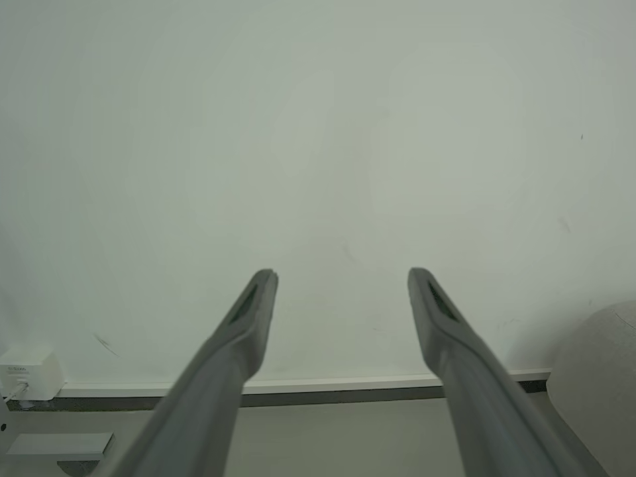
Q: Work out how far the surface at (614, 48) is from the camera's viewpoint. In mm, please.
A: 494 mm
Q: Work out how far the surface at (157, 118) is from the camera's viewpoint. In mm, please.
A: 503 mm
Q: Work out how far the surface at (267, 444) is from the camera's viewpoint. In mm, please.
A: 620 mm
